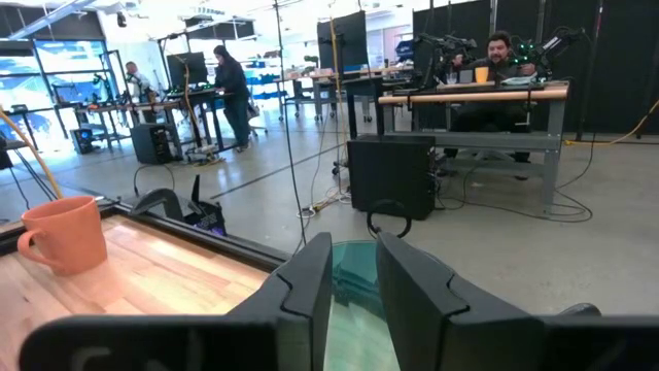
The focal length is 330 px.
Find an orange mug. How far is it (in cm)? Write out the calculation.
Position in the image: (63, 222)
Endpoints: (53, 202), (67, 274)
Span in pixels = sqrt((67 - 53)^2 + (274 - 202)^2) = 73 px
True span ≈ 11.0 cm
Depth = focal length * true span / span in pixels = 330 * 11.0 / 73 = 49.7 cm
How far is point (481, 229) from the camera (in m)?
2.30
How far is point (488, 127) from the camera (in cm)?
238.1
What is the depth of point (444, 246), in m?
2.13
